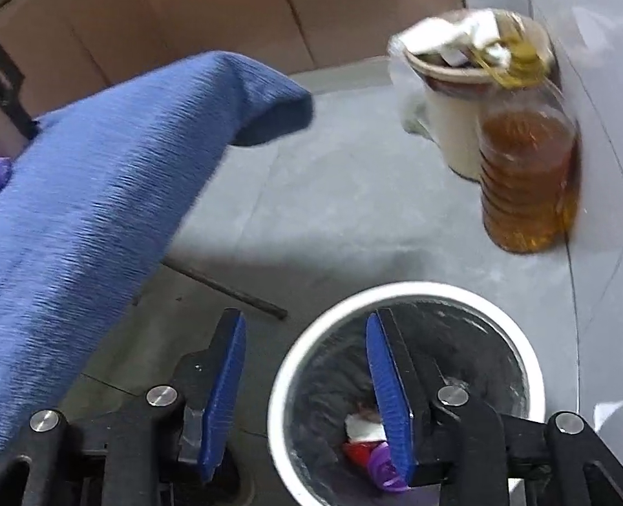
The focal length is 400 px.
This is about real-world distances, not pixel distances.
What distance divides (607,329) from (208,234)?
33.51 inches

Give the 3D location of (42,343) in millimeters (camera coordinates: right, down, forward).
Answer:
(-187, 68, 229)

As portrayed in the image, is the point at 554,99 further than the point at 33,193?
Yes

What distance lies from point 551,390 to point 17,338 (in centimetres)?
63.4

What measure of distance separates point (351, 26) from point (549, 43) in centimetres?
57.6

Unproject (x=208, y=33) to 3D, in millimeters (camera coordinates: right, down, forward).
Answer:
(-313, -657, 1048)

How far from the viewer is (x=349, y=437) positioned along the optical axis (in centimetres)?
44.8

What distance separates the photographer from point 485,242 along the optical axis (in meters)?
0.68

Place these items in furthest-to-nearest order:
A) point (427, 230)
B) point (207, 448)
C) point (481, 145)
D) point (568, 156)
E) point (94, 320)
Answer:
1. point (427, 230)
2. point (481, 145)
3. point (568, 156)
4. point (94, 320)
5. point (207, 448)

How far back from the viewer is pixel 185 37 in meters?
1.07

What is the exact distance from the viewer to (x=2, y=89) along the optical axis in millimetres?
476

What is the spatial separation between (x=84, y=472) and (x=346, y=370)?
0.38 metres

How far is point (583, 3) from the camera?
318 mm

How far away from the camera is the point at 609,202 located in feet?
1.21

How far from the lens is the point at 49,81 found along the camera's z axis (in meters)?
0.74

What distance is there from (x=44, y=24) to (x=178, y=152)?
2.561 feet

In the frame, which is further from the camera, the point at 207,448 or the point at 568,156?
the point at 568,156

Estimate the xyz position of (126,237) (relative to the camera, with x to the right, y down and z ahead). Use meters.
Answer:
(-0.147, -0.010, 0.296)

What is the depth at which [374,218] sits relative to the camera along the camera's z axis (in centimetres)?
80.7

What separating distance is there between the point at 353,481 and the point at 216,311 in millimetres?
489

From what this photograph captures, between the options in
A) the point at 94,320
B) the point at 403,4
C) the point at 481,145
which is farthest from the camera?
the point at 403,4

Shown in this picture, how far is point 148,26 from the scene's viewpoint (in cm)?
101.0

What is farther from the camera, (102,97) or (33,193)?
(102,97)
